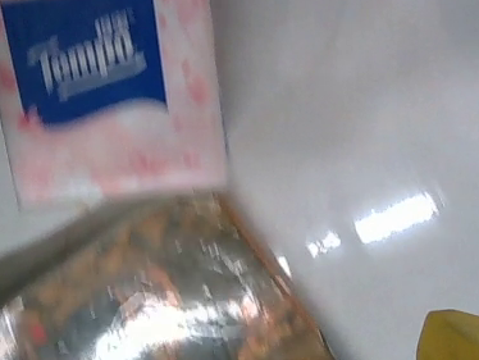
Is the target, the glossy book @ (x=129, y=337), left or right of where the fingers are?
left
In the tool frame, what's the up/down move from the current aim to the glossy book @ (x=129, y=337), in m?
0.046 down
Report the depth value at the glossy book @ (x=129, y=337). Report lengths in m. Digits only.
0.152
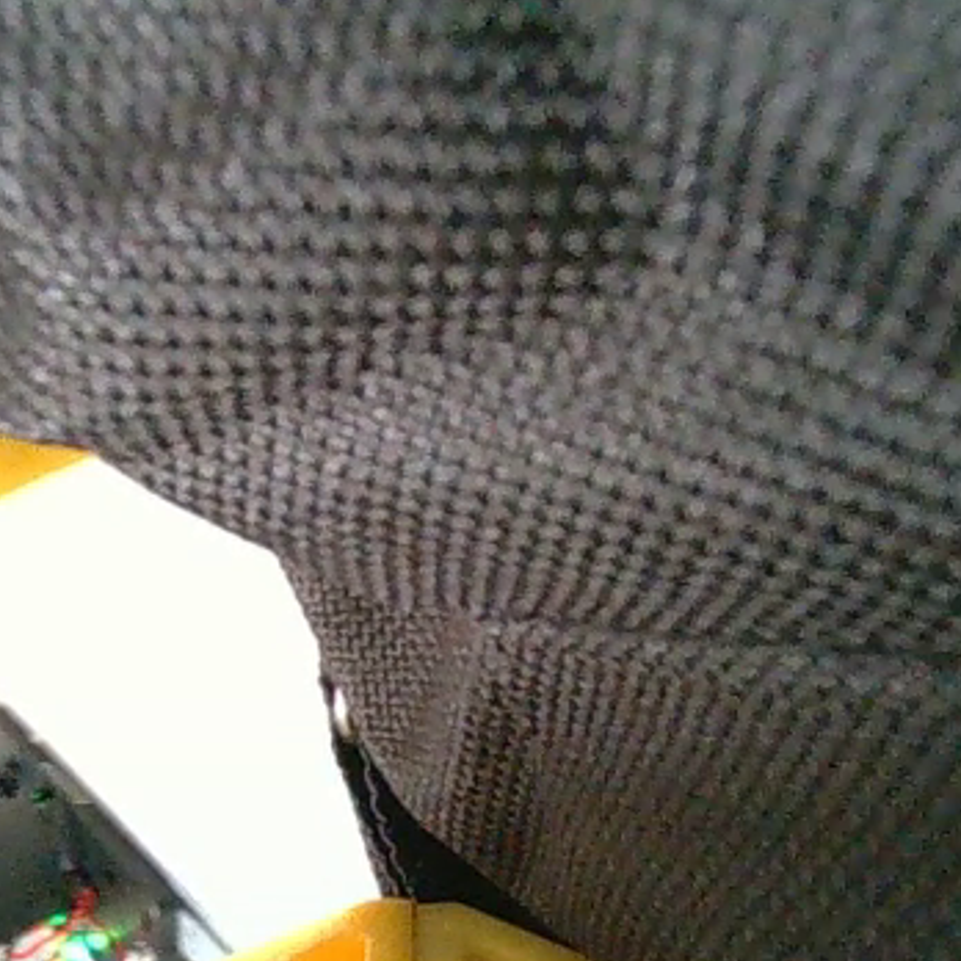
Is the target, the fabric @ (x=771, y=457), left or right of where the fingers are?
right
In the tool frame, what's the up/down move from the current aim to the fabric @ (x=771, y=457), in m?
0.056 up
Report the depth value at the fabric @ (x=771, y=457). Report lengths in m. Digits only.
0.044
